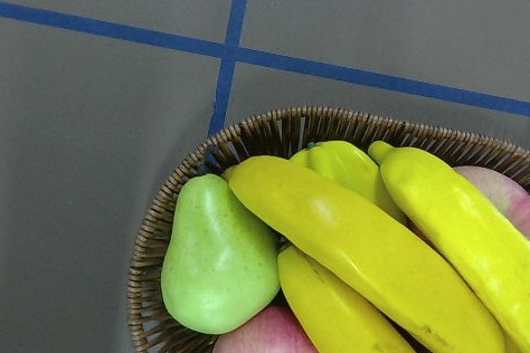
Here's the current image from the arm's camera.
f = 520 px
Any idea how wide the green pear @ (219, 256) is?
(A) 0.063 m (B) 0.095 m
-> A
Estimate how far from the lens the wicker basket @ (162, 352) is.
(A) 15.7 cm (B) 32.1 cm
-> B
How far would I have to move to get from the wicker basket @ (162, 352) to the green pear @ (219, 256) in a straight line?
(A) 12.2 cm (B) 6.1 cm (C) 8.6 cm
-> C
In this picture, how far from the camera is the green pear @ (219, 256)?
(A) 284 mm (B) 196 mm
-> A
